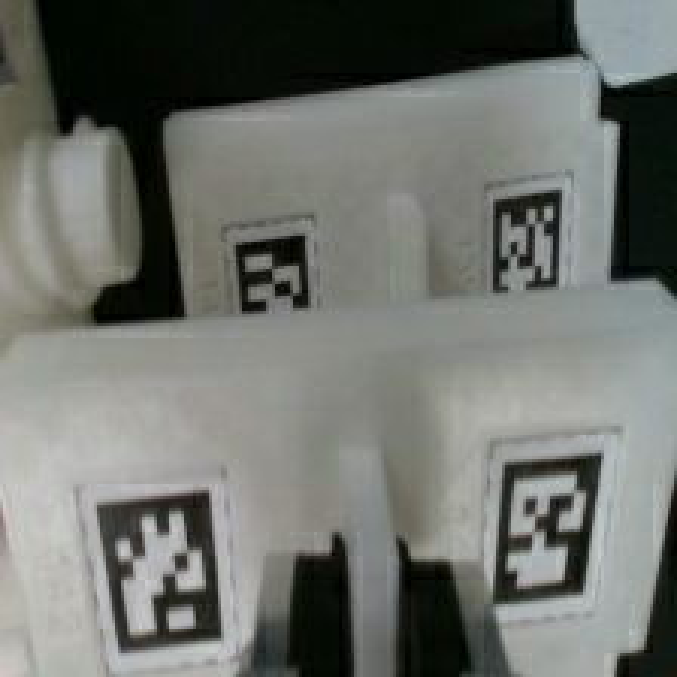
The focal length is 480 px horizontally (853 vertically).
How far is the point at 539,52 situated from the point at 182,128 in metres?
0.10

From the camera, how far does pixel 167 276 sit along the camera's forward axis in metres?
0.14

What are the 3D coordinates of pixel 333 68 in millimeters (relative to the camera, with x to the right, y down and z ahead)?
(-3, -43, 137)

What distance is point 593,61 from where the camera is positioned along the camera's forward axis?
0.441 feet

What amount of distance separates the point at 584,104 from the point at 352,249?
0.07 meters

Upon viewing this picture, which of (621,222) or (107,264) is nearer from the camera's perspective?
(107,264)

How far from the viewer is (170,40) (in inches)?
5.20

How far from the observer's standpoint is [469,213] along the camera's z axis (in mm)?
137

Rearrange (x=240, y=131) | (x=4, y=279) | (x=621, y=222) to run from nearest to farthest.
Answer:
(x=4, y=279) < (x=240, y=131) < (x=621, y=222)

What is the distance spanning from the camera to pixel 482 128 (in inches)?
5.22

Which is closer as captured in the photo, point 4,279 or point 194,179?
point 4,279

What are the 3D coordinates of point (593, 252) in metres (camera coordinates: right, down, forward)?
(0.074, -0.014, 0.142)

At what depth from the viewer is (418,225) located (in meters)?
0.12

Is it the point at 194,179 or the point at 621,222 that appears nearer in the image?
the point at 194,179

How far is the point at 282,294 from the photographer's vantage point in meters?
0.14

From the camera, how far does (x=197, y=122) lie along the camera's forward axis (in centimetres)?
12.9

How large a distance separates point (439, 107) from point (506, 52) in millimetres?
26

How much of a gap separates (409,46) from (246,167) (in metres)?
0.05

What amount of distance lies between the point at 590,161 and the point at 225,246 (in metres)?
0.10

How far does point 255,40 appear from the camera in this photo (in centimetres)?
13.4

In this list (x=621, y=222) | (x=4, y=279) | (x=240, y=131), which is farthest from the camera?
(x=621, y=222)

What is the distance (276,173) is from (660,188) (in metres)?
0.12

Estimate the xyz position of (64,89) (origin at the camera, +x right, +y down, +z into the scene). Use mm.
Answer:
(-77, -38, 132)
